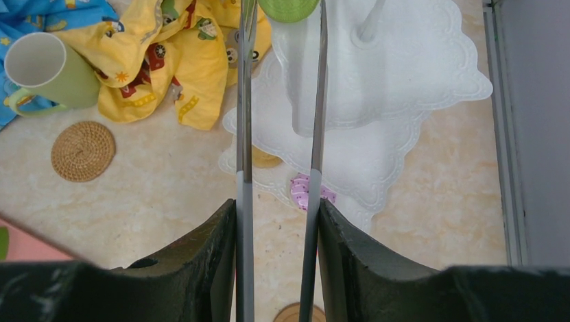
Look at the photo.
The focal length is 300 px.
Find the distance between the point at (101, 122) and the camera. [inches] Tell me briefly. Seen from the camera, the point at (101, 122) lies at a depth of 19.1 in.
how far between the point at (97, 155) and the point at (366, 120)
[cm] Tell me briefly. The straight-line distance between the point at (97, 155) and the point at (366, 120) is 44.1 cm.
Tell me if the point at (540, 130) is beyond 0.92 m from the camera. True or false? false
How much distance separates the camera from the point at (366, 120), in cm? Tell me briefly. From the viewpoint of this photo, the point at (366, 120) is 20.6 cm away.
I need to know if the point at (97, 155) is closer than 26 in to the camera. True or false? true
